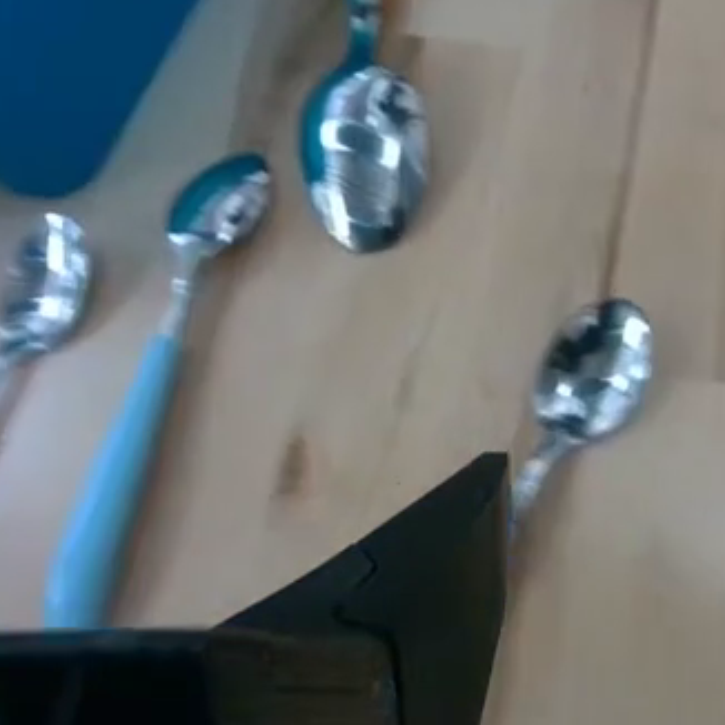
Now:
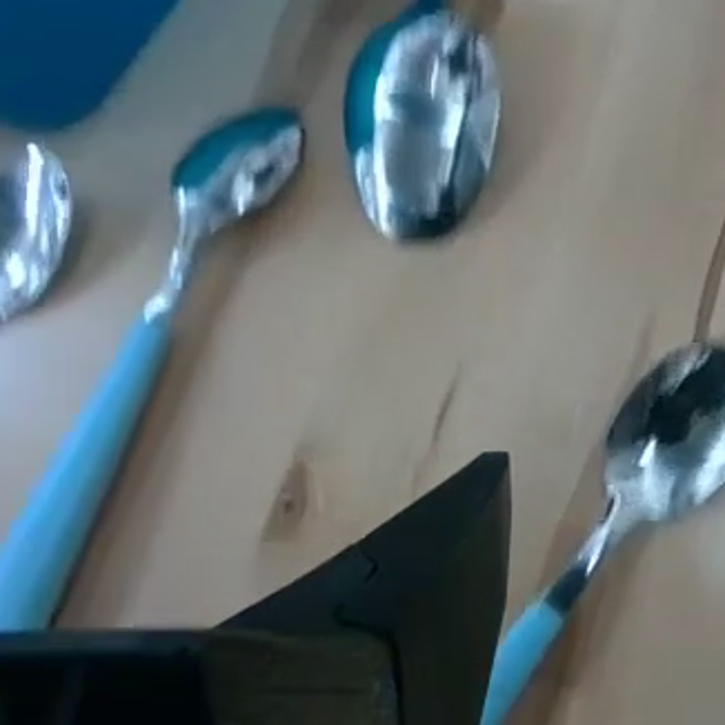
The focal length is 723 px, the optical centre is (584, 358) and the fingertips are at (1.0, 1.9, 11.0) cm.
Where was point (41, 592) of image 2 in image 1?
[97, 575]
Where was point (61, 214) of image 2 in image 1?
[81, 262]
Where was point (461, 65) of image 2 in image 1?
[393, 102]
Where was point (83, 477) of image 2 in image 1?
[123, 472]
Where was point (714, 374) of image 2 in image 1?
[616, 322]
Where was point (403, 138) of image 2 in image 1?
[352, 167]
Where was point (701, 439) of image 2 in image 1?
[609, 375]
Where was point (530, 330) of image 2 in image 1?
[469, 310]
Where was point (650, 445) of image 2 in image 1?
[569, 386]
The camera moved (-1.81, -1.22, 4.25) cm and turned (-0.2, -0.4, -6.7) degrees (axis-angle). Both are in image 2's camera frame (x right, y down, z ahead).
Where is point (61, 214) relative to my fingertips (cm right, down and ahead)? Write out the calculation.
In image 1: (81, 262)
Lens distortion: small
Corrected for the turn = (81, 262) rotated by (0.2, 0.4, 6.7) degrees = (103, 202)
Disparity in x = 103 - 61 = 42 px
Pixels from centre = 103 - 584 = -481 px
Depth = (focal length * move right - pixels from centre * move ahead) / disparity = (723 * (-1.81) - (-481) * 4.25) / 42 = (-1308.63 - (-2044.25)) / 42 = 735.62 / 42 = 17.5 cm
Right of the camera: about -12.9 cm
Down from the camera: about -3.5 cm
Offset = (right, down, depth) - fingertips = (-12.9, -3.5, 17.5) - (1.0, 1.9, 11.0) = (-13.9, -5.4, 6.5) cm
Between the fingers? no
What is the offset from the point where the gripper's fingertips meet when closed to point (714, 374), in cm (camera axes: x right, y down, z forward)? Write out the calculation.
In image 1: (616, 322)
Lens distortion: small
Corrected for the turn = (616, 322) rotated by (0.2, 0.4, 6.7) degrees = (625, 324)
Disparity in x = 625 - 714 = -89 px
Pixels from centre = 625 - 584 = 41 px
Depth = (focal length * move right - pixels from centre * move ahead) / disparity = (723 * (-1.81) - 41 * 4.25) / (-89) = (-1308.63 - 174.25) / (-89) = -1482.88 / (-89) = 16.7 cm
Right of the camera = (x - centre x) * depth / focal length = (714 - 584) * 16.7 / 723 = 3.0 cm
Down from the camera = (y - centre y) * depth / focal length = (374 - 358) * 16.7 / 723 = 0.4 cm
Offset = (right, down, depth) - fingertips = (3.0, 0.4, 16.7) - (1.0, 1.9, 11.0) = (2.0, -1.5, 5.7) cm
Between the fingers? no
